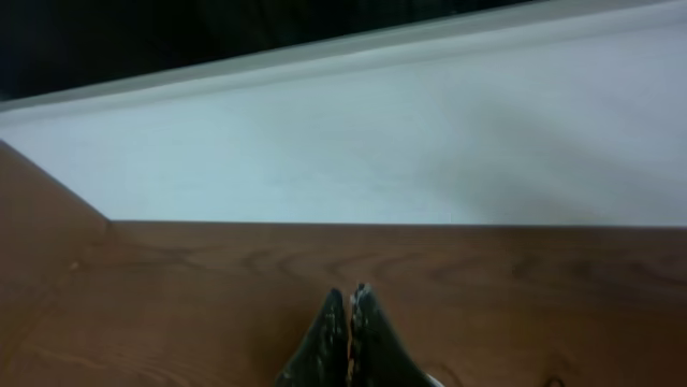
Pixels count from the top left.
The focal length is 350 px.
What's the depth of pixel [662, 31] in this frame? 0.350 meters
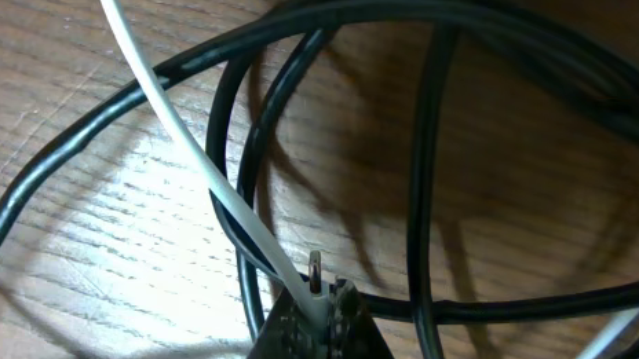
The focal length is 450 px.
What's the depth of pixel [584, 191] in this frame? 0.115 meters
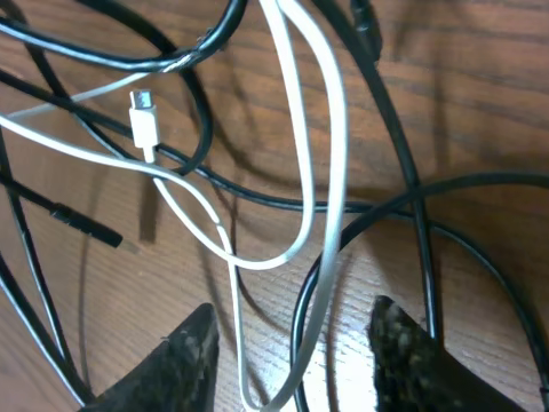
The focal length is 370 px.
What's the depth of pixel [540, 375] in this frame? 0.119 meters
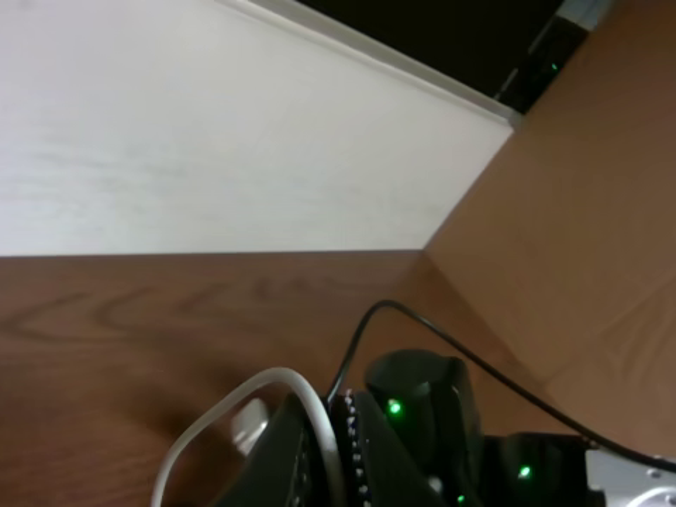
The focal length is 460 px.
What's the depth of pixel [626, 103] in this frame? 0.844 meters
